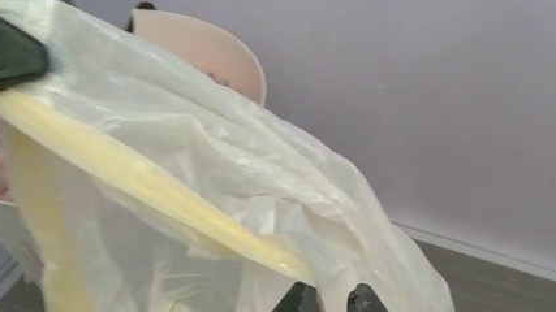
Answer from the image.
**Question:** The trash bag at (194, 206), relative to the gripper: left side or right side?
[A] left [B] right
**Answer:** [A]

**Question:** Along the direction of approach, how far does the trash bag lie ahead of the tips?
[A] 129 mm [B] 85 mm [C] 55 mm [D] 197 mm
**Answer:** [C]

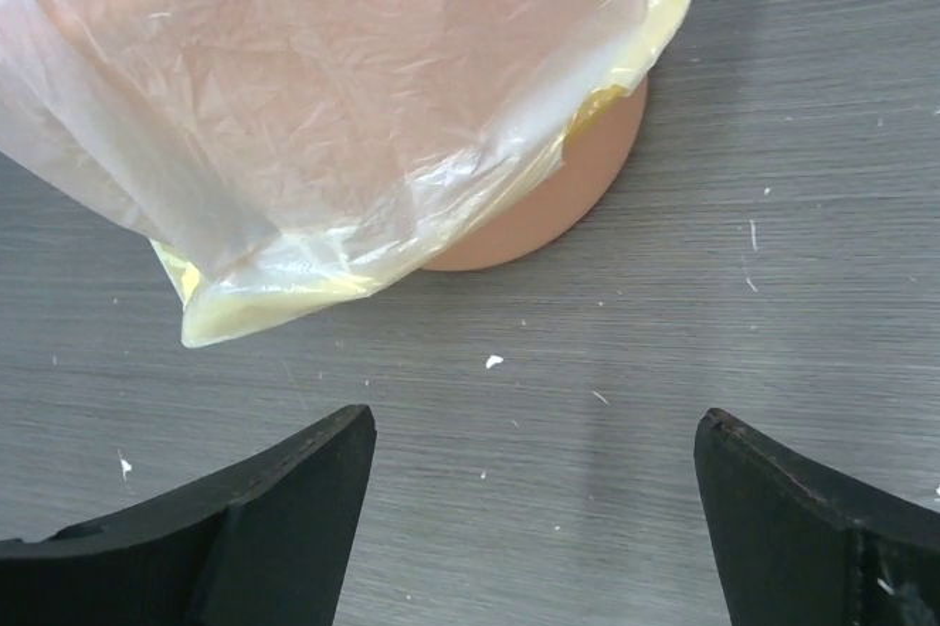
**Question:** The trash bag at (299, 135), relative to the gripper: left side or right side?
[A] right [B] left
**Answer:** [B]

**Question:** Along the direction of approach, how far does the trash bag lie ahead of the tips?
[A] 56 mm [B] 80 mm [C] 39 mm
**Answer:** [B]

